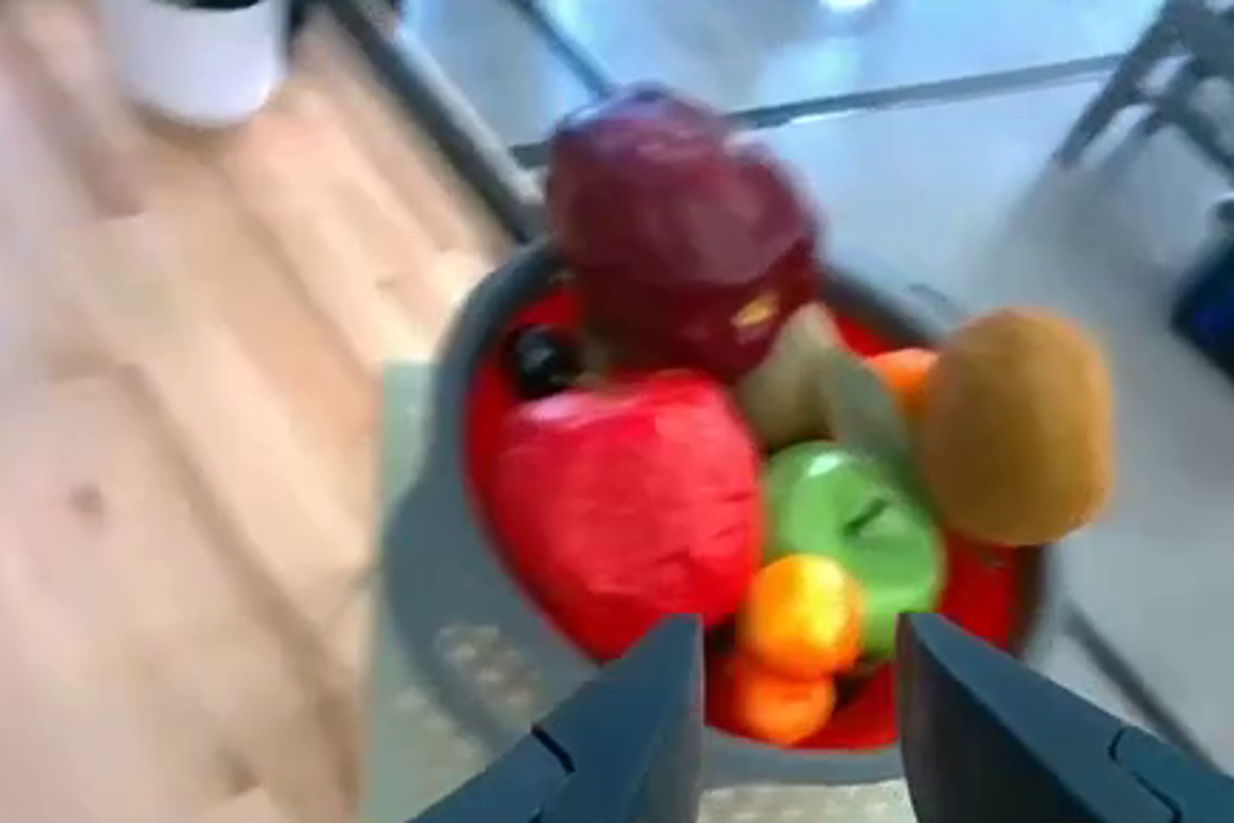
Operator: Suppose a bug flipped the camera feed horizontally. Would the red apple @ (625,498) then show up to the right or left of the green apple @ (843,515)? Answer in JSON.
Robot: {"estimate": "right"}
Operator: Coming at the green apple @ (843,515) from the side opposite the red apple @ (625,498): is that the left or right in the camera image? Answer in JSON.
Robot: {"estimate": "right"}
